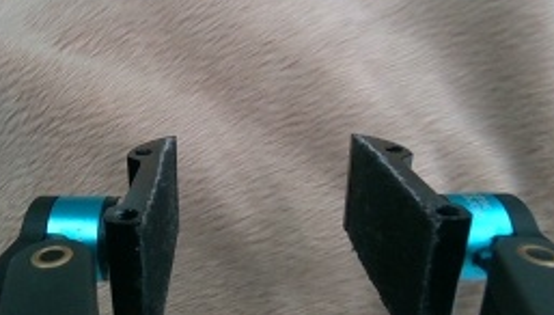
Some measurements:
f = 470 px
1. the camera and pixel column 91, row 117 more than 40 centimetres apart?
No.
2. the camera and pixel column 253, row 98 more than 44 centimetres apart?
No.
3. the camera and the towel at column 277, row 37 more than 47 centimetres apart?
No.
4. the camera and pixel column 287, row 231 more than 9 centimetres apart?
Yes.
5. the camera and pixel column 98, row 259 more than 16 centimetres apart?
No.
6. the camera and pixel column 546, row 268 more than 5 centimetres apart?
Yes.
